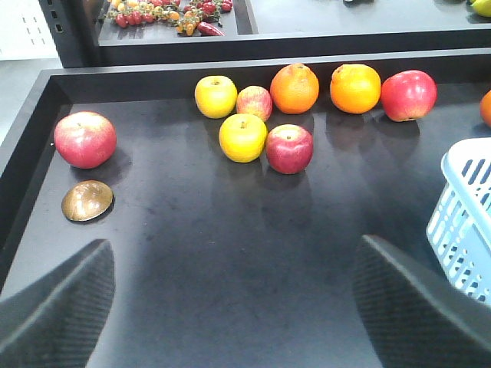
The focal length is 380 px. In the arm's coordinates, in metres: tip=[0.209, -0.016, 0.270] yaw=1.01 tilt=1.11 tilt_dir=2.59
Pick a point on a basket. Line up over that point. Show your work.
Basket: at (459, 225)
Spot straight below the gripper: below the picture
Gap right in the picture ≈ 0.258 m
Gap up in the picture ≈ 0.183 m
Picture right, in the arm's axes = (cos(yaw), sin(yaw)) = (cos(1.01), sin(1.01)) = (0.532, 0.847)
Picture up, in the arm's axes = (-sin(yaw), cos(yaw)) = (-0.847, 0.532)
Move = gap right · picture right + gap up · picture up = 0.258 · (0.532, 0.847) + 0.183 · (-0.847, 0.532) = (-0.018, 0.316) m
New position = tip + move = (0.209, -0.016) + (-0.018, 0.316) = (0.191, 0.300) m
Length of the move = √((-0.018)² + 0.316²) = 0.317 m
Lined up before the move (within 0.02 m)? 0.317 ≥ 0.02, so no
